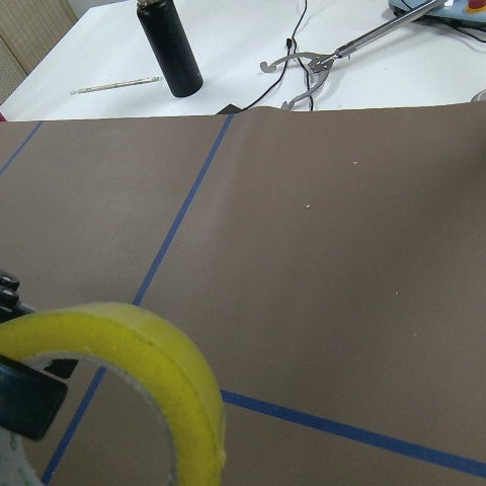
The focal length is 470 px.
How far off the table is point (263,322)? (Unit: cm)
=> approximately 0 cm
